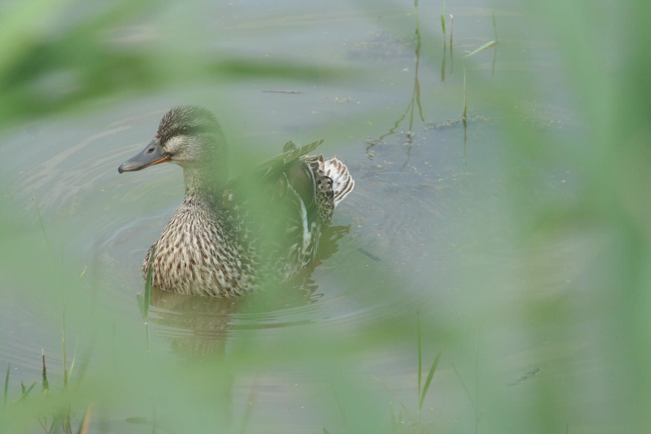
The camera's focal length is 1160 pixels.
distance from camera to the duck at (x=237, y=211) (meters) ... 1.1
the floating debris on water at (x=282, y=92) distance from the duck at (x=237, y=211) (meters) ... 0.3
